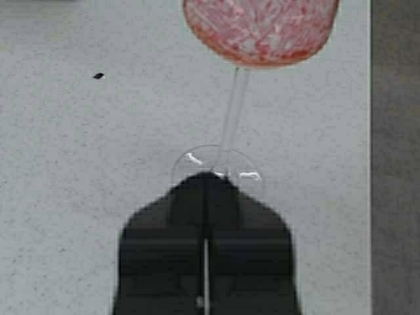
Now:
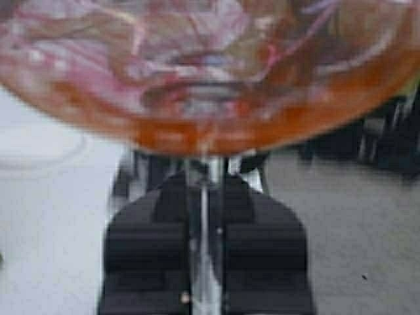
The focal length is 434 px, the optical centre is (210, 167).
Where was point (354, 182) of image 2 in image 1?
out of view
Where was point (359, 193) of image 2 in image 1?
out of view
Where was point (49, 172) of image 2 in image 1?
out of view
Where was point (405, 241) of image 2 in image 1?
out of view
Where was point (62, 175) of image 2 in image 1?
out of view
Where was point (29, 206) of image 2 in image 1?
out of view
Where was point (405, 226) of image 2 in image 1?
out of view
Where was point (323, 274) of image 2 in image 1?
[390, 154]
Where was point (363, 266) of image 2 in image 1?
out of view
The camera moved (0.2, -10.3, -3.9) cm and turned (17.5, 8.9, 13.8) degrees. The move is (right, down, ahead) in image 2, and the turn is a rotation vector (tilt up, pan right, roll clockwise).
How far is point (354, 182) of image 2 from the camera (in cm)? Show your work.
In image 1: out of view, so can't triangulate
Depth ≈ 235.7 cm
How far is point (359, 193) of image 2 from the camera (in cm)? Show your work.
In image 1: out of view, so can't triangulate
Depth ≈ 226.0 cm
